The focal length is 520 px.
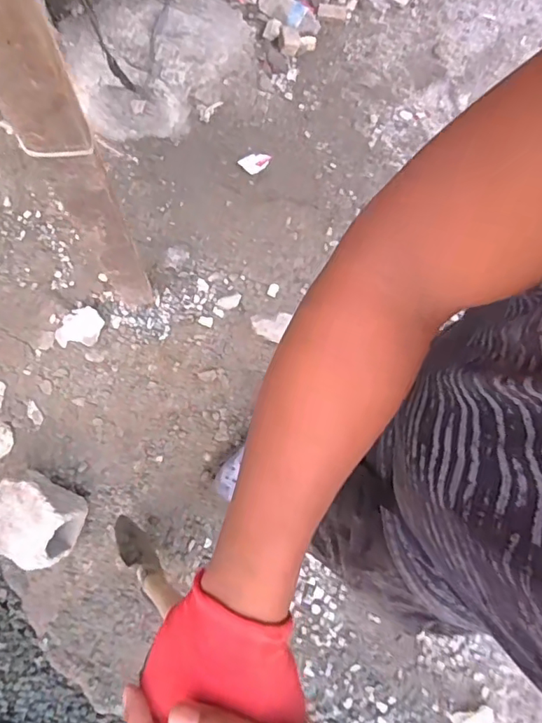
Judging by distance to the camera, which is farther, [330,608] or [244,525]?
[330,608]

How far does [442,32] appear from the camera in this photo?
1.546m

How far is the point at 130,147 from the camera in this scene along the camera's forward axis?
1411mm

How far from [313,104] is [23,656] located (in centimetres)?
170.7

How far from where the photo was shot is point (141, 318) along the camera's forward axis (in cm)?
129.7

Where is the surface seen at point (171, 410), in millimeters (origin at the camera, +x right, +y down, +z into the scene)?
(-264, 125, 1331)

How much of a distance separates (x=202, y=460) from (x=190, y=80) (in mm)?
1101

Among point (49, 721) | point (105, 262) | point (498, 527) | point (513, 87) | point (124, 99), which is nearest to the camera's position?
point (513, 87)

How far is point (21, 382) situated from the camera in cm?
129.9

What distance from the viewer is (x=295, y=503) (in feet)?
1.128

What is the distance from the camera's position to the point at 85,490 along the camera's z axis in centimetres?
126.5

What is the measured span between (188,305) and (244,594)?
3.470 ft

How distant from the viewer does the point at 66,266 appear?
4.396 feet

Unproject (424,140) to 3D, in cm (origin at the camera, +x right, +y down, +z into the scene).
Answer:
(45.7, -67.9, 159.2)

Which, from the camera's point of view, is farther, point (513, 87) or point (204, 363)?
point (204, 363)

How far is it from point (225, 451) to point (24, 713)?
2.570 ft

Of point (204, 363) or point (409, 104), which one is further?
point (409, 104)

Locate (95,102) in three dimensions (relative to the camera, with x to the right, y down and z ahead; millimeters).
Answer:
(-512, -753, 1391)

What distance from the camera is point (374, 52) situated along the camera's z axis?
156.1cm

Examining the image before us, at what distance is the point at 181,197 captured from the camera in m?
1.383

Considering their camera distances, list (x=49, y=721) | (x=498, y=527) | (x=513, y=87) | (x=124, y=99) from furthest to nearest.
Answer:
(x=124, y=99) → (x=49, y=721) → (x=498, y=527) → (x=513, y=87)

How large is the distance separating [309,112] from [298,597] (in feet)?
4.458

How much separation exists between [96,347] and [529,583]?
1.149 metres
